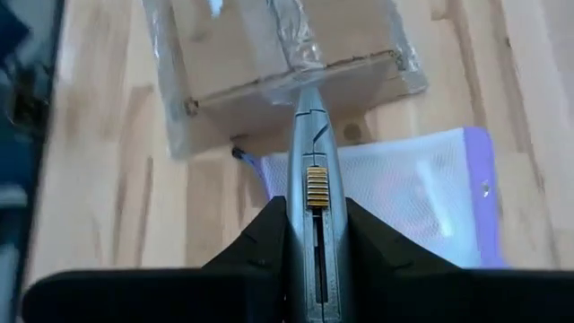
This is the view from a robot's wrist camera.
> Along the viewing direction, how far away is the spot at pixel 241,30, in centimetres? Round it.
24
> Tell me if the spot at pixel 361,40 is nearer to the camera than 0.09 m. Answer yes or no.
No
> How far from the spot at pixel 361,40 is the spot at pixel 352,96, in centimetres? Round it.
6
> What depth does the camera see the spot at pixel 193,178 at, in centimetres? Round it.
35
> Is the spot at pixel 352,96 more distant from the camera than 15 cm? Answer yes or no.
Yes
